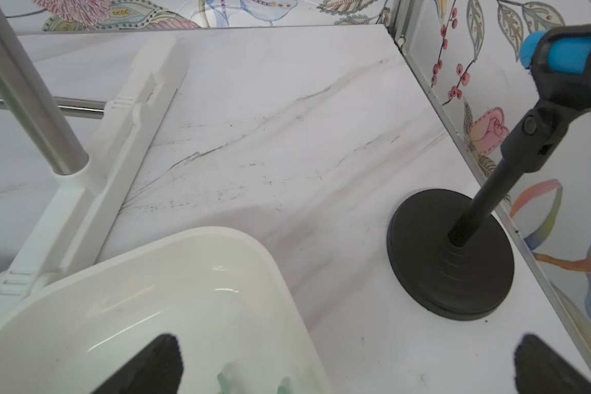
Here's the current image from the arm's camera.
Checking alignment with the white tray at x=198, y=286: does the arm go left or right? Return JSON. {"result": "left"}
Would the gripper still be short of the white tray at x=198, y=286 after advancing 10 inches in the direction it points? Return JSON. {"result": false}
